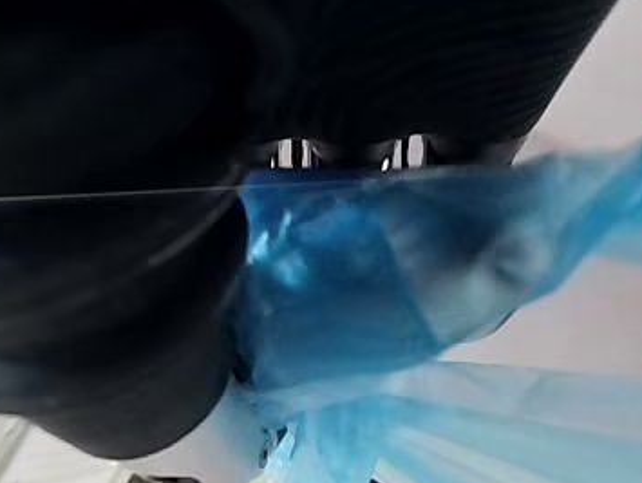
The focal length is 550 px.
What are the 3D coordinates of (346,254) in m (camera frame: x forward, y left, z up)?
(0.103, -0.005, -0.003)

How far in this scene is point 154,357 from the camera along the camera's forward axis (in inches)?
2.65

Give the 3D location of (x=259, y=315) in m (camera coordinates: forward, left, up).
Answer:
(0.099, 0.011, -0.014)

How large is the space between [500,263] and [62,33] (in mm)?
86

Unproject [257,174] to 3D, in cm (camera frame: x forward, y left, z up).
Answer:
(9.7, 1.1, 1.1)

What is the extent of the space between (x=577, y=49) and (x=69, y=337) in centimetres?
7.0

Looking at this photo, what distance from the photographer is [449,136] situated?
0.290ft

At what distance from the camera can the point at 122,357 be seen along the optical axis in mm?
64

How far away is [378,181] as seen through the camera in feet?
0.34

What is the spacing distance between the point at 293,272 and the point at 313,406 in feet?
0.11

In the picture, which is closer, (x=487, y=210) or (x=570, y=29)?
(x=570, y=29)

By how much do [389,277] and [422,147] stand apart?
0.95 inches

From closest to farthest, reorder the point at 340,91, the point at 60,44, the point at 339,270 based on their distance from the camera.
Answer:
the point at 60,44
the point at 340,91
the point at 339,270

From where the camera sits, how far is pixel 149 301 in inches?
2.49

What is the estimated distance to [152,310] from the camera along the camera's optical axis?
0.06 meters

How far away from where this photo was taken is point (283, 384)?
0.10m

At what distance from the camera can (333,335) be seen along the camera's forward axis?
104mm

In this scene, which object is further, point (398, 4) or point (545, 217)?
point (545, 217)

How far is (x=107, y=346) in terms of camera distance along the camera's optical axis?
6.2 cm

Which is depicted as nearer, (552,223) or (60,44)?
(60,44)

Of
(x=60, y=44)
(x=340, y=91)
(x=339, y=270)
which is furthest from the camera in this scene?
(x=339, y=270)

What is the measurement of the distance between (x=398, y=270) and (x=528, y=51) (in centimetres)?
4.7

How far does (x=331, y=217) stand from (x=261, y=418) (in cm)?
4.3
